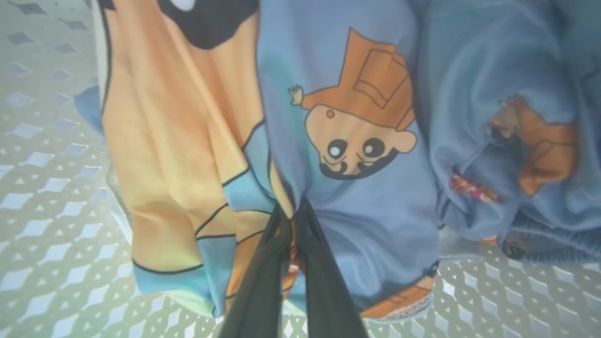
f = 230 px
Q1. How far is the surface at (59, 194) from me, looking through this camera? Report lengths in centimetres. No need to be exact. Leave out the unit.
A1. 11

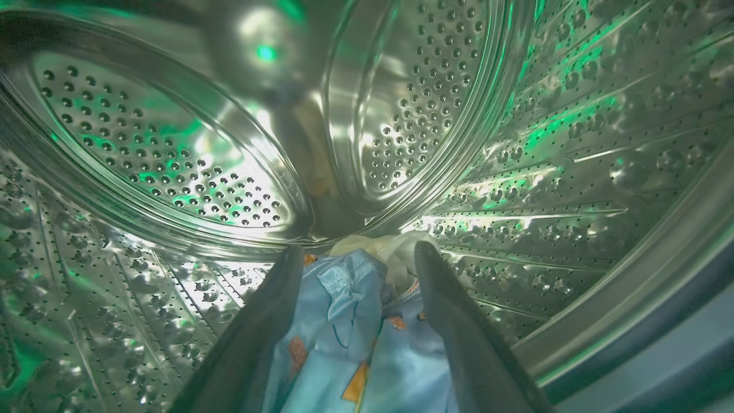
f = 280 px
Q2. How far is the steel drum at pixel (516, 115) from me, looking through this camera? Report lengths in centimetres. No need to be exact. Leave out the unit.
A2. 30

